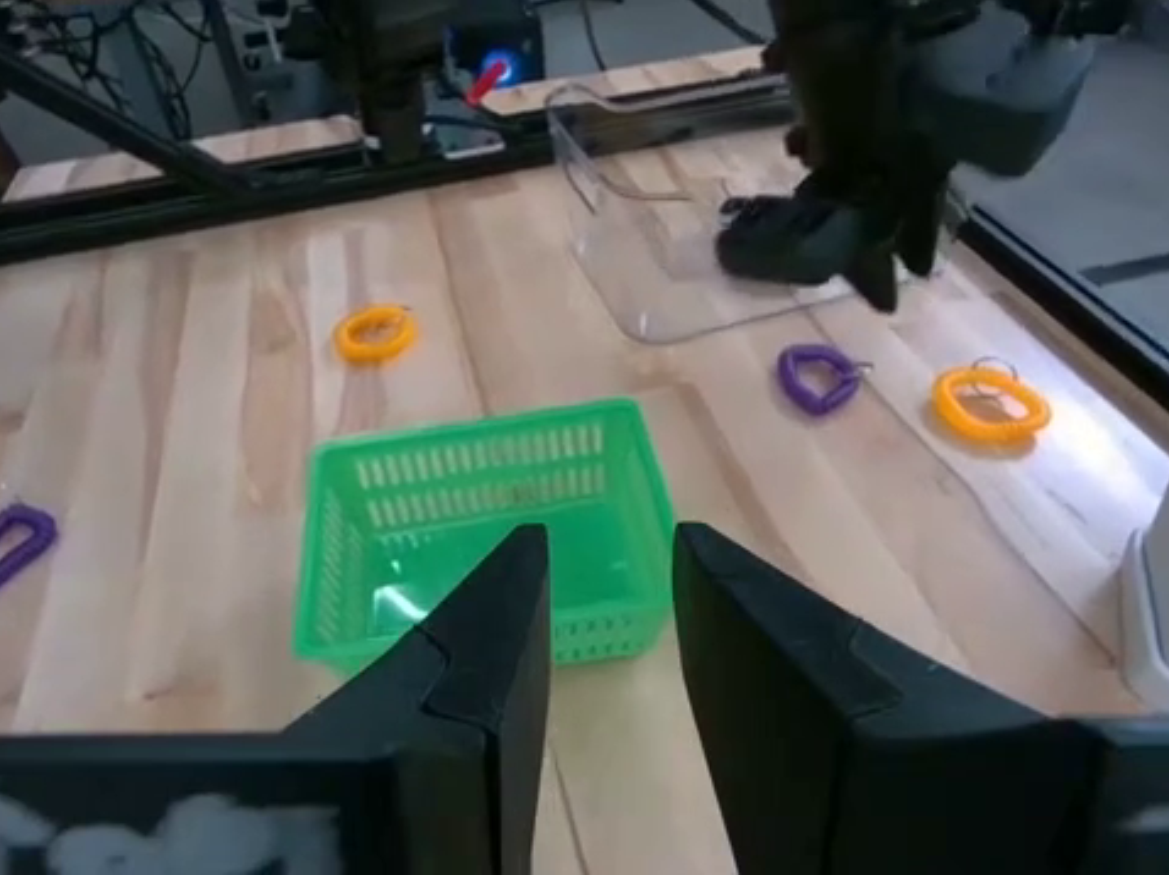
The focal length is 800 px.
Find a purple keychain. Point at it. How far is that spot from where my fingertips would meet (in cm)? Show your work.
Where the fingertips would meet: pixel (629, 564), depth ~ 10.9 cm
Purple keychain: pixel (818, 402), depth ~ 43.9 cm
Forward = object depth - fingertip depth = 43.9 - 10.9 = 33.0 cm
Right of the fingertips ~ 13.6 cm
Down from the fingertips ~ -3.3 cm
Total distance = sqrt(forward**2 + right**2 + down**2) = sqrt(33.0**2 + 13.6**2 + (-3.3)**2) = 35.8 cm
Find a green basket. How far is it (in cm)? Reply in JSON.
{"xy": [426, 492], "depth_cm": 38.7}
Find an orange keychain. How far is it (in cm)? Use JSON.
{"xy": [981, 431], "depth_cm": 41.3}
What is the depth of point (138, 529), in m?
0.414
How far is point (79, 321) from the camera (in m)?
0.560
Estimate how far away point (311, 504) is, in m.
0.342
